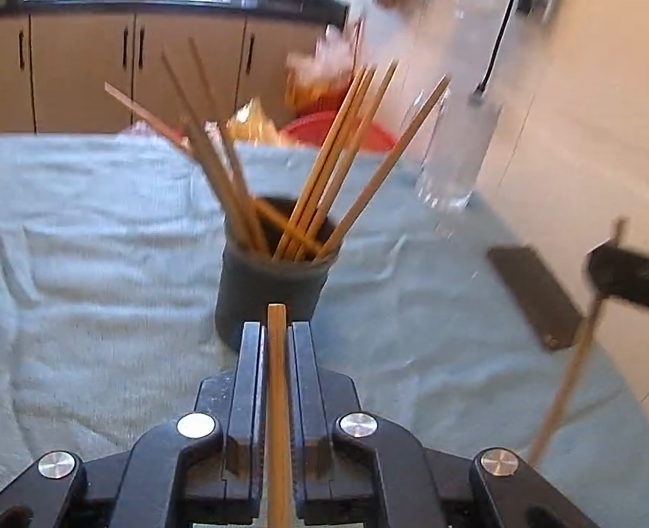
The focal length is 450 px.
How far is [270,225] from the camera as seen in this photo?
33.0 centimetres

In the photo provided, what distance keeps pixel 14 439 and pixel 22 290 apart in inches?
5.66

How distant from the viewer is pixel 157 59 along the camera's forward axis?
131.0 centimetres

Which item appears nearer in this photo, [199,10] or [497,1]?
[497,1]

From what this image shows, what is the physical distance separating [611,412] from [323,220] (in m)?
0.34

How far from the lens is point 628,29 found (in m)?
0.46

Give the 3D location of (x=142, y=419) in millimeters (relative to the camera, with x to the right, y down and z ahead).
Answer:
(-118, 107, 273)

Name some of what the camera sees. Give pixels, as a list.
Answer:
- wooden chopstick [279,465]

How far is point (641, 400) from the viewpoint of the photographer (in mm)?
484

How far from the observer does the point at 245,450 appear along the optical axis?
0.08 metres

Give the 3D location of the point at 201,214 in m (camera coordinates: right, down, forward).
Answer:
(-0.131, -0.052, 0.468)

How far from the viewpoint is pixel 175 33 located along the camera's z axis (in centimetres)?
127.0

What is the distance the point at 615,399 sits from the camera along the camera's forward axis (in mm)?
379

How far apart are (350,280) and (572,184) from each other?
1.352 feet

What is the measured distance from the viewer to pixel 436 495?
0.07 m

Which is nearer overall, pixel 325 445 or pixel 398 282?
pixel 325 445

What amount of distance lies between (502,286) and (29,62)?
60.02 inches

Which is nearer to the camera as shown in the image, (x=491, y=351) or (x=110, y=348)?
(x=110, y=348)
